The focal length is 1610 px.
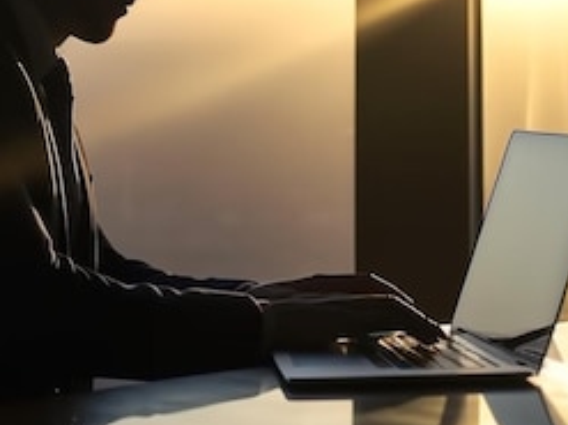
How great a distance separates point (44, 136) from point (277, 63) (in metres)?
1.05

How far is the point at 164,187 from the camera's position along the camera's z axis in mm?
2747

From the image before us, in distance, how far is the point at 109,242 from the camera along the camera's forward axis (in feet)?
7.34

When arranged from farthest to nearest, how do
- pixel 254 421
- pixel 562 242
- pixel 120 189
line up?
pixel 120 189 → pixel 562 242 → pixel 254 421

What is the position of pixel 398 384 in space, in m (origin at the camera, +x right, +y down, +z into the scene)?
(0.11, 0.17, 1.59)

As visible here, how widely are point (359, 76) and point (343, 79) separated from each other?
0.03 meters

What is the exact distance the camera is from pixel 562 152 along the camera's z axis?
5.95 feet

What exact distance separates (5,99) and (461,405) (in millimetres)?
605

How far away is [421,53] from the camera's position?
2.84 metres

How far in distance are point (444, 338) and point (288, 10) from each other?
3.65 ft

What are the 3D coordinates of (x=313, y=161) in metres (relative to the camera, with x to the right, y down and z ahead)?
(0.05, -0.09, 2.85)

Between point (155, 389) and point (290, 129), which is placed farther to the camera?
point (290, 129)

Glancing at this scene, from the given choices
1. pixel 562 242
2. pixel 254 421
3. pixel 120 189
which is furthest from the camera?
pixel 120 189

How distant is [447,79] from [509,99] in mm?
160

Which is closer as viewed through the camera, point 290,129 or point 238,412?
point 238,412

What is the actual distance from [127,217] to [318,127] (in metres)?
0.39

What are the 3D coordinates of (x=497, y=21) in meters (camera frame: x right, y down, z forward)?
(0.39, -0.35, 2.92)

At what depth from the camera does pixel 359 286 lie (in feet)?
6.58

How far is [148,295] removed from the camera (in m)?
1.71

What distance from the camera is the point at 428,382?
160cm

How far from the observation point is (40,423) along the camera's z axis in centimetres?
142

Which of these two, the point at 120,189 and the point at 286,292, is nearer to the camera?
the point at 286,292

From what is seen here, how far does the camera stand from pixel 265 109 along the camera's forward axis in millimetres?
2823
